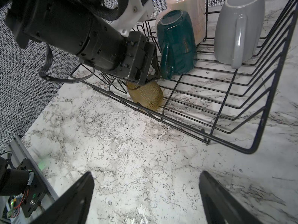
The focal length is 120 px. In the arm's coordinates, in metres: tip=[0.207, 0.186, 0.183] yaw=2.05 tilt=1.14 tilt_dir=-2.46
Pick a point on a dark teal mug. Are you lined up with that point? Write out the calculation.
Dark teal mug: at (176, 40)
Where the gripper would land if lowered straight down: (182, 193)
Gap right in the picture ≈ 0.051 m, after correcting for the viewing angle (in raw pixels, the point is left of the landing spot)
Gap up in the picture ≈ 0.241 m
Picture right, in the arm's axes = (cos(yaw), sin(yaw)) = (cos(2.05), sin(2.05)) = (-0.461, 0.887)
Picture up, in the arm's axes = (-sin(yaw), cos(yaw)) = (-0.887, -0.461)
Move = gap right * picture right + gap up * picture up = 0.051 * (-0.461, 0.887) + 0.241 * (-0.887, -0.461) = (-0.237, -0.066) m
Goal = tip + move = (0.207, 0.186) + (-0.237, -0.066) = (-0.030, 0.120) m
Length of the move = sqrt((-0.237)^2 + (-0.066)^2) = 0.246 m
Lined up (within 0.02 m)? 0.246 >= 0.02, so no
